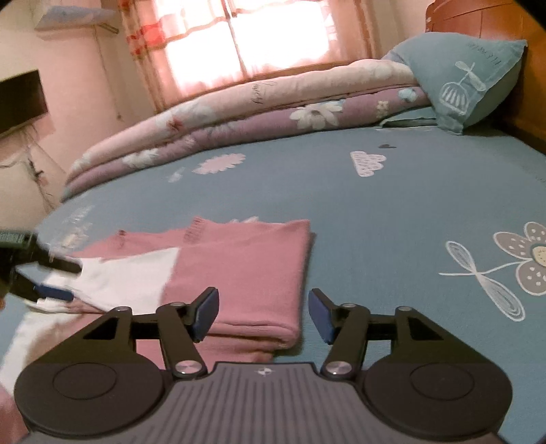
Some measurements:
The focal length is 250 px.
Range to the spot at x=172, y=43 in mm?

1760

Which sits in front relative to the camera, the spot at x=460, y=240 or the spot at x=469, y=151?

spot at x=460, y=240

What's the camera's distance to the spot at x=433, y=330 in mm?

69

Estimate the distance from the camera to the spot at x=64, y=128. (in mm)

1447

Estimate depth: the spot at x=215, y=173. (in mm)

606

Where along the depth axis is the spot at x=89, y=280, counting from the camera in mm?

318

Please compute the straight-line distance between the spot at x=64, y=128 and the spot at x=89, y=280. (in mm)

2011

